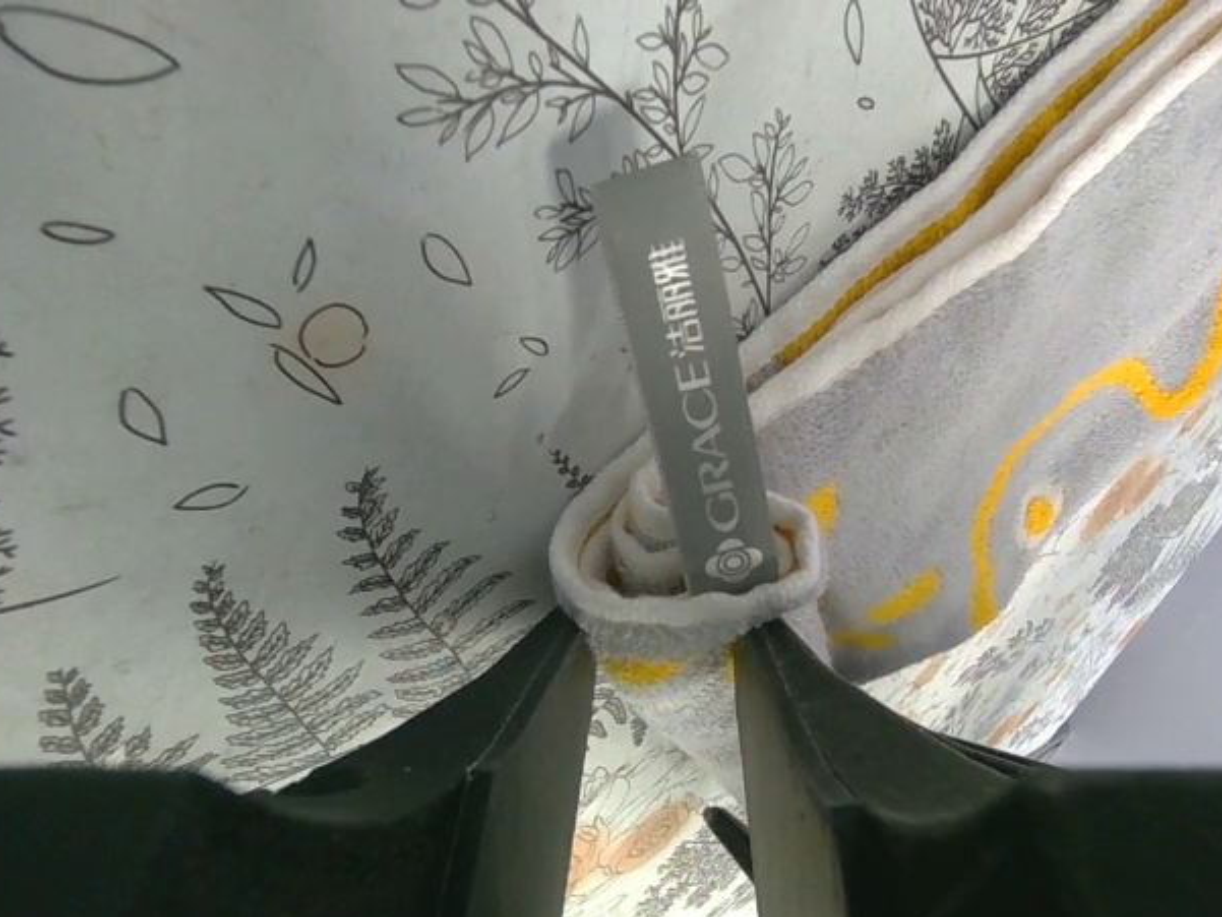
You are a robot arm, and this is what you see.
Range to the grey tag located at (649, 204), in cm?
~9.8 centimeters.

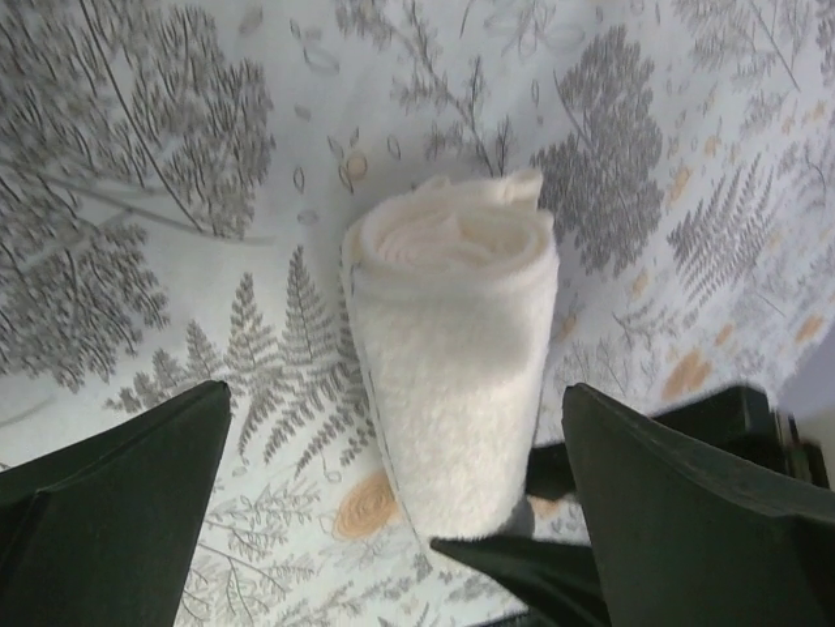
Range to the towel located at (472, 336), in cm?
~15.9 centimeters.

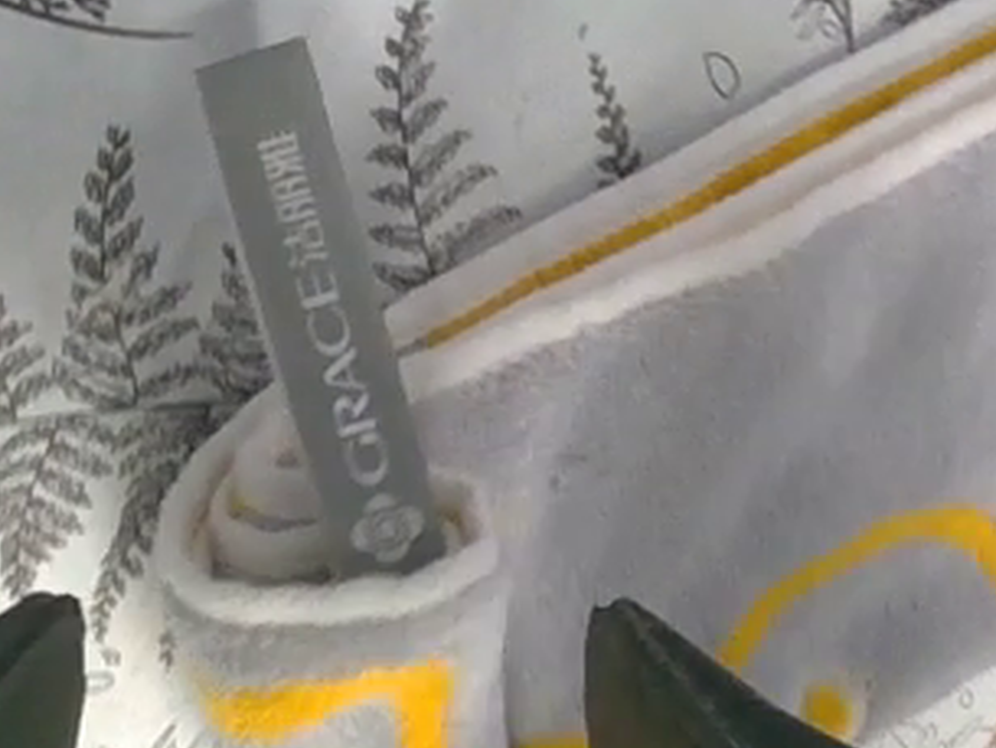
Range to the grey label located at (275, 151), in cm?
~14.8 centimeters.

